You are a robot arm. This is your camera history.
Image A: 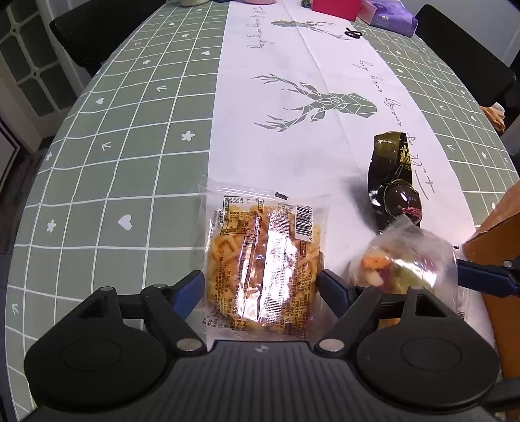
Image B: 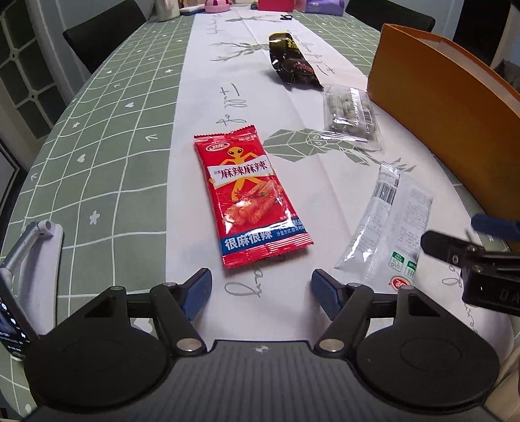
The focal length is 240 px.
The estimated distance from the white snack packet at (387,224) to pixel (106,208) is 0.247 m.
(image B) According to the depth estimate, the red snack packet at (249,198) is 0.182 m from the camera.
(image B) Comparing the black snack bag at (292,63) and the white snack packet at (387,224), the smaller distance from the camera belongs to the white snack packet.
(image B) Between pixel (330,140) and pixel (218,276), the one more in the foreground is pixel (218,276).
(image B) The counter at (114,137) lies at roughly 0.241 m from the camera.
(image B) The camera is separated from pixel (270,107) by 0.260 m.
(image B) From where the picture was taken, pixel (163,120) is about 0.251 m away.
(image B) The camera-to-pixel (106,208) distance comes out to 0.190 m.
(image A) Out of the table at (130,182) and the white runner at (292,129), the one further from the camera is the white runner.
